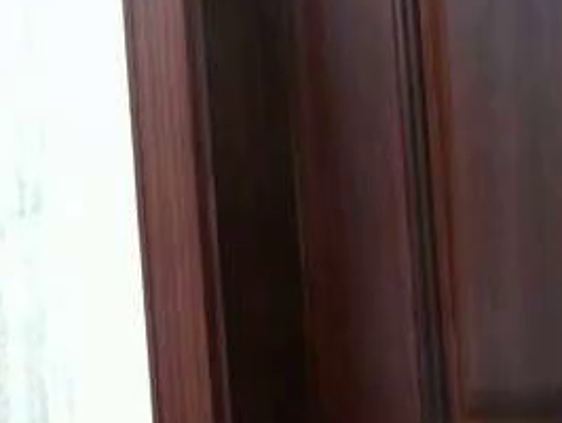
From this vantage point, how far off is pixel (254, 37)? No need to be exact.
25 in.
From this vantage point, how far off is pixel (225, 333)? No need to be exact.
23 in.
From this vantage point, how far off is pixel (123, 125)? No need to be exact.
27 in.
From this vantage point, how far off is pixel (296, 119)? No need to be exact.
26 in.
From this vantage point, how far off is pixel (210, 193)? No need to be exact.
23 in.
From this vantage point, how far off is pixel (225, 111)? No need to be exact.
24 in.
